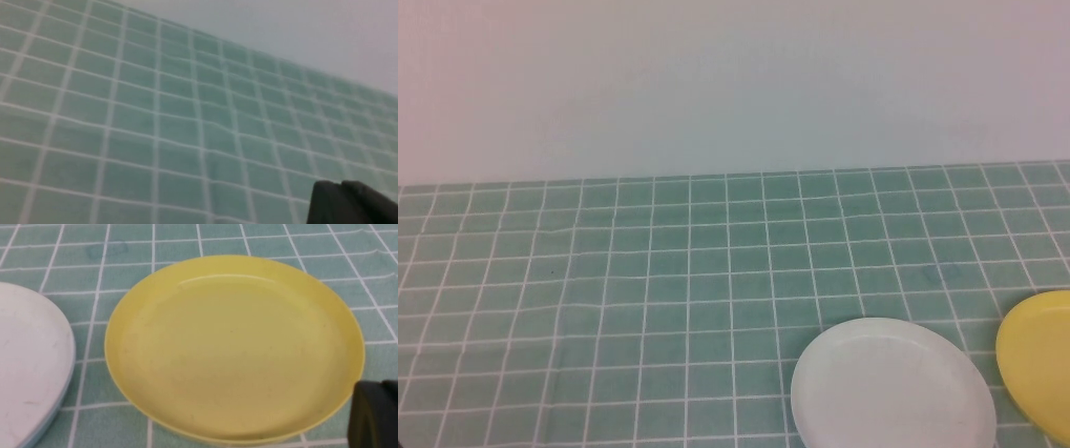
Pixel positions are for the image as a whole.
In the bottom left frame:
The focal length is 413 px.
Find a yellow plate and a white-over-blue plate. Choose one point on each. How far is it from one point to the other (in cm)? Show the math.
Yellow plate: pixel (233, 344), depth ≈ 32.2 cm
White-over-blue plate: pixel (28, 364), depth ≈ 30.3 cm
Offset across the image ≈ 15.0 cm
Depth offset = 32.2 - 30.3 = 1.9 cm
Total distance = √(offset across the image² + depth offset²) = √(15.0² + 1.9²) = 15.1 cm
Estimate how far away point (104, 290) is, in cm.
36.2
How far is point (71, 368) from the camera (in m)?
0.287
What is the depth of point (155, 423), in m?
0.271
